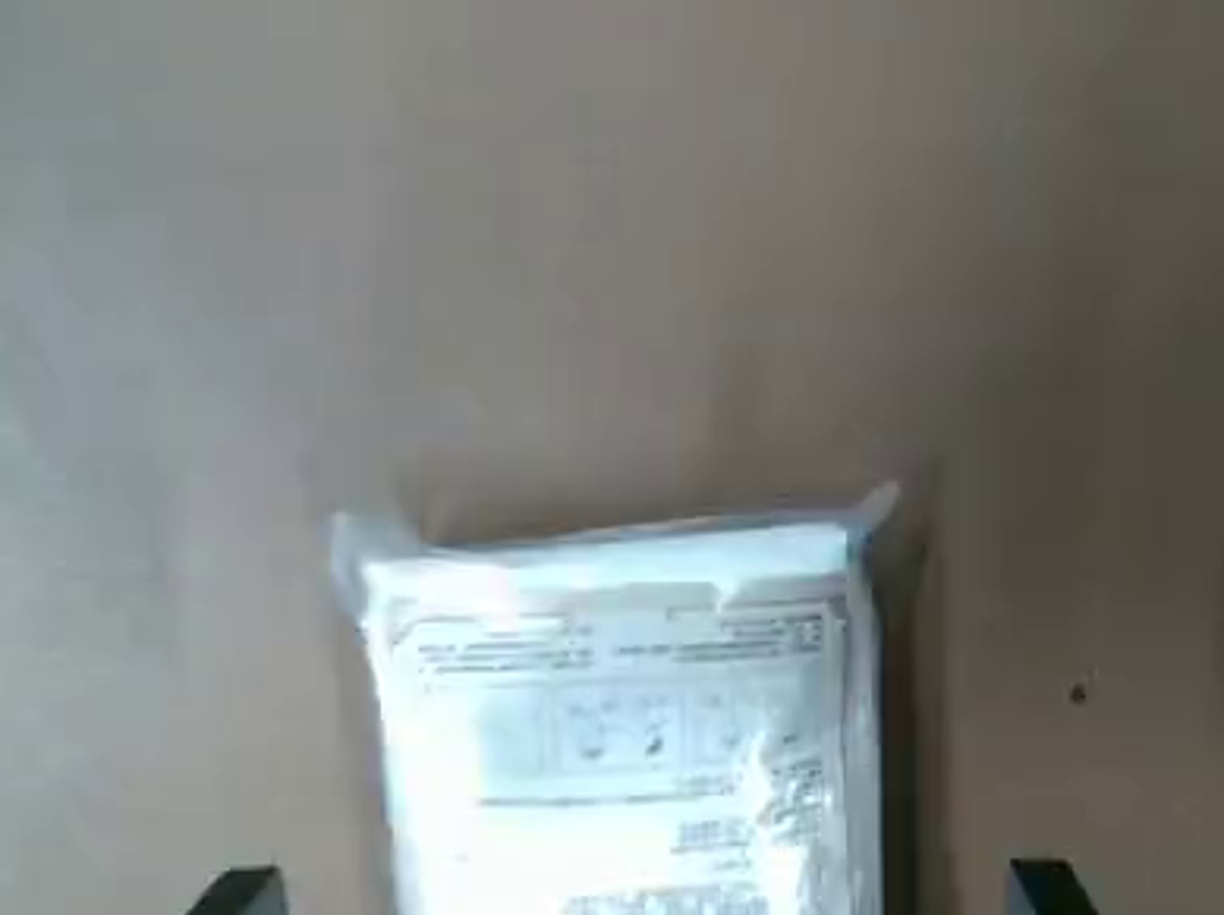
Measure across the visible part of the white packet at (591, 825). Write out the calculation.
True span ≈ 7.4 cm
Edges: (390, 836), (881, 811)
Apparent span = sqrt((881 - 390)^2 + (836 - 811)^2) = 492 px
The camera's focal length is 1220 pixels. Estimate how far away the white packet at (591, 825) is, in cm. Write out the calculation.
Distance from the camera = focal length * true span / apparent span = 1220 * 7.4 / 492 = 18.3 cm
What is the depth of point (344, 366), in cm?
19.1
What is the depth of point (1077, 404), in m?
0.19
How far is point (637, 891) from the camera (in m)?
0.18
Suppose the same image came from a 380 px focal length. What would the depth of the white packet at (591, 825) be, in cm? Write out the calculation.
Distance from the camera = focal length * true span / apparent span = 380 * 7.4 / 492 = 5.7 cm
